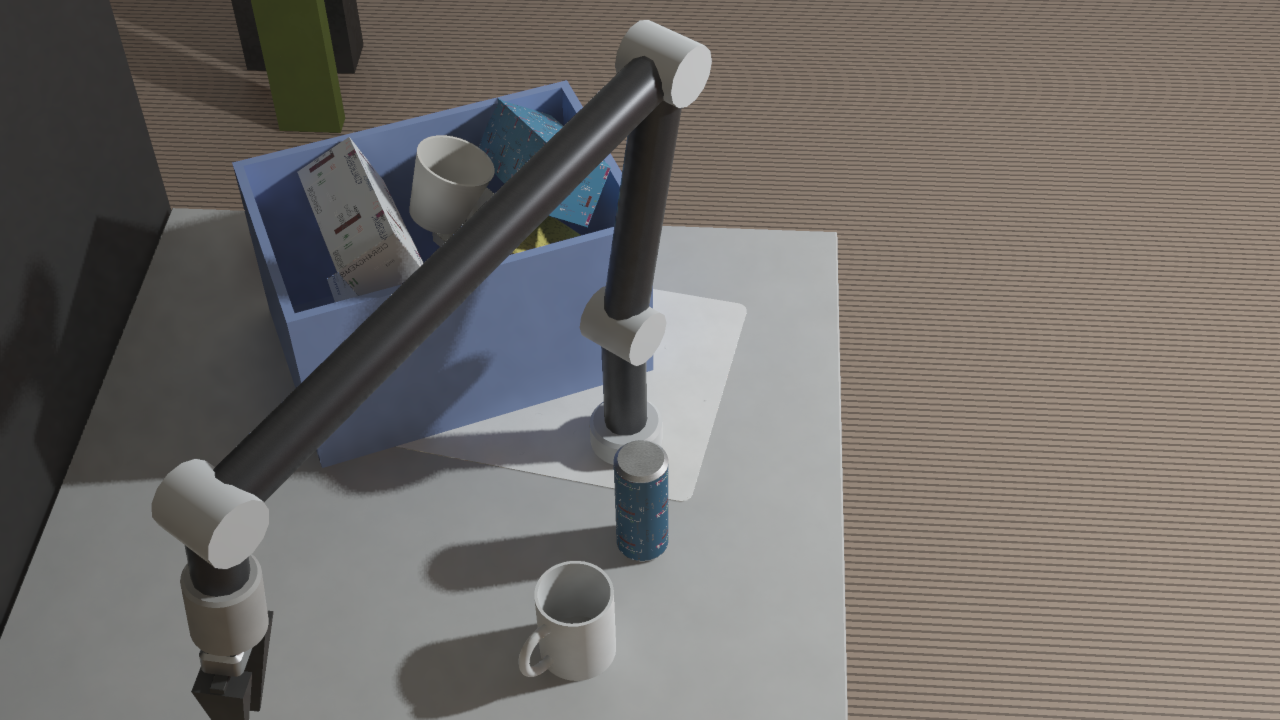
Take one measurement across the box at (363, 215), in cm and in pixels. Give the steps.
True span ~ 8.3 cm
Edge pixels: (323, 235), (393, 201)
Span in pixels = sqrt((393 - 323)**2 + (235 - 201)**2) = 78 px
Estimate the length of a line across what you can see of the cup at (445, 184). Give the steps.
True span ~ 7.5 cm
Edge pixels: (413, 180), (483, 189)
Span in pixels = sqrt((483 - 413)**2 + (189 - 180)**2) = 71 px
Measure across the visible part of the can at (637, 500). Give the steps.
True span ~ 5.1 cm
Edge pixels: (615, 500), (668, 500)
Span in pixels = 668 - 615 = 53 px
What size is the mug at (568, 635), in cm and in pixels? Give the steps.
True span ~ 11.2 cm
Edge pixels: (565, 678), (575, 561)
Span in pixels = sqrt((575 - 565)**2 + (678 - 561)**2) = 117 px
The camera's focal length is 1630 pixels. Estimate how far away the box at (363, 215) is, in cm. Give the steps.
Depth = focal length * true span / span in pixels = 1630 * 8.3 / 78 = 173.4 cm
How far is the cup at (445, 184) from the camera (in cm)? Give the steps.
Depth = focal length * true span / span in pixels = 1630 * 7.5 / 71 = 172.2 cm
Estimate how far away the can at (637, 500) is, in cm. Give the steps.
Depth = focal length * true span / span in pixels = 1630 * 5.1 / 53 = 156.8 cm
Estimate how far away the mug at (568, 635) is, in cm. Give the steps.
Depth = focal length * true span / span in pixels = 1630 * 11.2 / 117 = 156.0 cm
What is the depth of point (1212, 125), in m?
3.142
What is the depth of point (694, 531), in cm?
166.8
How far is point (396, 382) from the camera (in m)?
1.684
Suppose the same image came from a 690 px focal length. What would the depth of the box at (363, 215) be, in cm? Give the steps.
Depth = focal length * true span / span in pixels = 690 * 8.3 / 78 = 73.4 cm
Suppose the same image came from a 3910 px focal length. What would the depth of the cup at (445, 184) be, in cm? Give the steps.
Depth = focal length * true span / span in pixels = 3910 * 7.5 / 71 = 413.0 cm
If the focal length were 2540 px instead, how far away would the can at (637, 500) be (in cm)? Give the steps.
Depth = focal length * true span / span in pixels = 2540 * 5.1 / 53 = 244.4 cm
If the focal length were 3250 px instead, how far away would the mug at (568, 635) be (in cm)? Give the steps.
Depth = focal length * true span / span in pixels = 3250 * 11.2 / 117 = 311.1 cm
